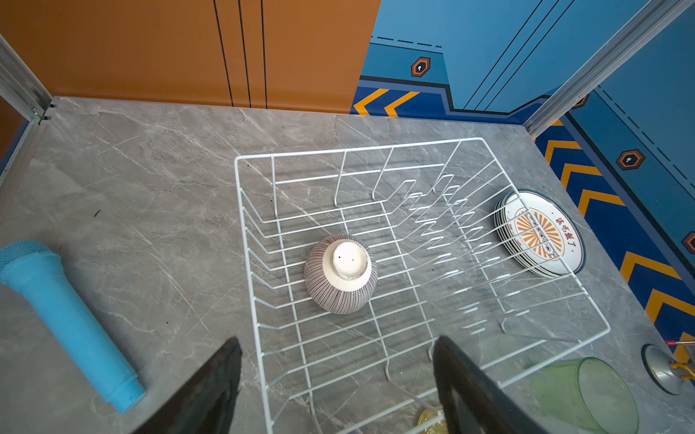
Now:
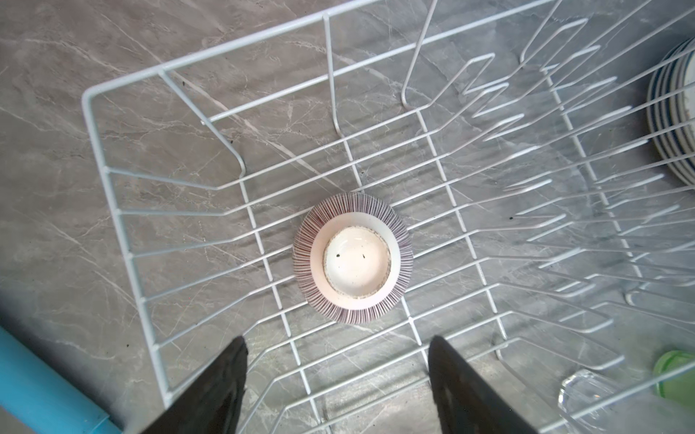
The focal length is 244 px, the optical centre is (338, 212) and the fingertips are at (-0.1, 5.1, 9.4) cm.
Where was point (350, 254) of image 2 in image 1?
[346, 257]
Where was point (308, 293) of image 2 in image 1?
[318, 281]
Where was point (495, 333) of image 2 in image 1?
[421, 334]
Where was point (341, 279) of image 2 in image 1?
[340, 269]
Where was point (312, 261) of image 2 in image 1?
[324, 259]
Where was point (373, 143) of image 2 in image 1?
[355, 215]
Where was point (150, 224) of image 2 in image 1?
[207, 240]
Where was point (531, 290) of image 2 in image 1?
[444, 308]
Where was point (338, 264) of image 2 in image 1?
[339, 261]
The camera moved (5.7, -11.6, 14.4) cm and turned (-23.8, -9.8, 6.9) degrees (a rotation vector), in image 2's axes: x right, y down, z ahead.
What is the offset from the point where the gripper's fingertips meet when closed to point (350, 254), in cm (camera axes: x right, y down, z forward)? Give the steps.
Same point in image 1: (346, 257)
Lens distortion: small
Corrected for the turn = (346, 257) rotated by (23.8, 9.8, -6.9) degrees = (389, 150)
Shift in y = 150 - 254 = -104 px
Pixels from centre = 150 - 212 = -62 px
Depth = (focal length × move down - pixels from centre × move ahead) / shift = (244 × (-11.6) - (-62) × 14.4) / (-104) = (-2830.4 - (-892.8)) / (-104) = -1937.6 / (-104) = 18.6 cm
Right of the camera ≈ 0.9 cm
Down from the camera ≈ 3.0 cm
From the fingertips = (right, down, depth) - fingertips = (0.9, 3.0, 18.6) - (-0.1, 5.1, 9.4) = (1.0, -2.1, 9.2) cm
Would closing now pinch that exact spot? no
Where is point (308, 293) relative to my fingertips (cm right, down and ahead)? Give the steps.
Same point in image 1: (318, 281)
Lens distortion: small
Corrected for the turn = (318, 281) rotated by (23.8, 9.8, -6.9) degrees = (362, 177)
Shift in y = 177 - 293 = -116 px
Pixels from centre = 177 - 212 = -35 px
Depth = (focal length × move down - pixels from centre × move ahead) / shift = (244 × (-11.6) - (-35) × 14.4) / (-116) = (-2830.4 - (-504)) / (-116) = -2326.4 / (-116) = 20.1 cm
Right of the camera ≈ -2.5 cm
Down from the camera ≈ 6.2 cm
From the fingertips = (right, down, depth) - fingertips = (-2.5, 6.2, 20.1) - (-0.1, 5.1, 9.4) = (-2.4, 1.1, 10.7) cm
Would closing now pinch that exact spot? no
